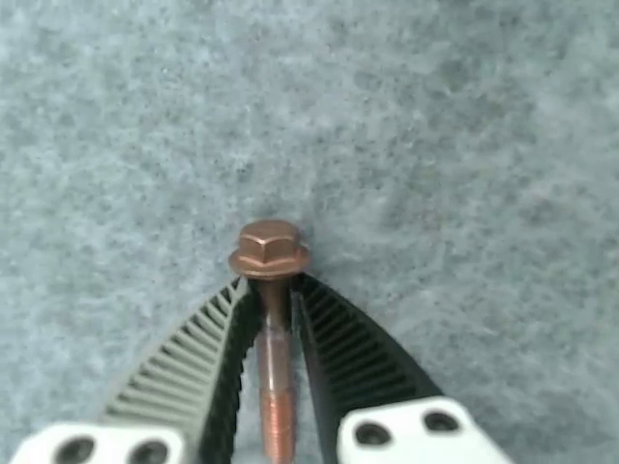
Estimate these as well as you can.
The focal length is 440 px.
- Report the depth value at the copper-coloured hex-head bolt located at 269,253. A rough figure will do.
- 107mm or so.
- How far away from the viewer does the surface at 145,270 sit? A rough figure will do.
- It's 123mm away.
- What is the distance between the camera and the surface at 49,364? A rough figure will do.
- The surface at 49,364 sits about 127mm away.
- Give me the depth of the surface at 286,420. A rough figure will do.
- 126mm, roughly.
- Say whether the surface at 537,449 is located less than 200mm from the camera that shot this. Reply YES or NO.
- YES.
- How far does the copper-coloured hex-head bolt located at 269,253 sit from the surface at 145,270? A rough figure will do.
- Best guess: 40mm.
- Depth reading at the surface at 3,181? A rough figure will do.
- Roughly 117mm from the viewpoint.
